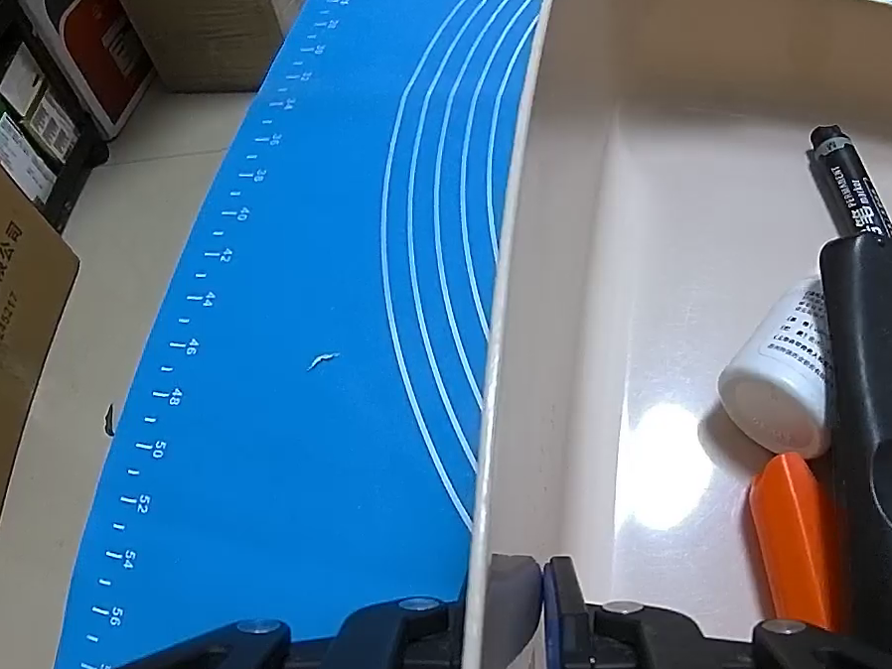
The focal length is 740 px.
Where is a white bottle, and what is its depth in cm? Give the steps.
Pixel: (774, 388)
Edges: (774, 307), (774, 453)
Apparent span = 453 − 307 = 146 px
Physical span ≈ 4.1 cm
Distance = focal length × physical span ÷ apparent span = 740 × 4.1 ÷ 146 = 20.8 cm
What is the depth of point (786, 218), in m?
0.255
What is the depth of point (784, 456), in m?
0.191
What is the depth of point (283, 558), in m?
0.212
